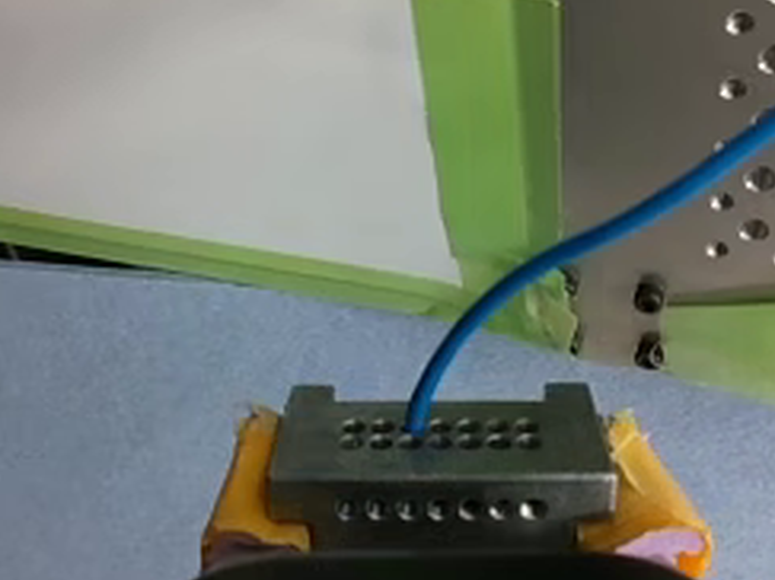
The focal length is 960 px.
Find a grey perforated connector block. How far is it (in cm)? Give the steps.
Location: (495, 485)
Opposite edges: (269, 468), (610, 468)
Span in the image = 610 − 269 = 341 px
Actual span ≈ 4.1 cm
Distance from the camera = focal length × actual span / span in the image = 960 × 4.1 / 341 = 11.5 cm
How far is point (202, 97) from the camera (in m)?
0.35
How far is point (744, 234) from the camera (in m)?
0.30
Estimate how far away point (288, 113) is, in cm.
33.7
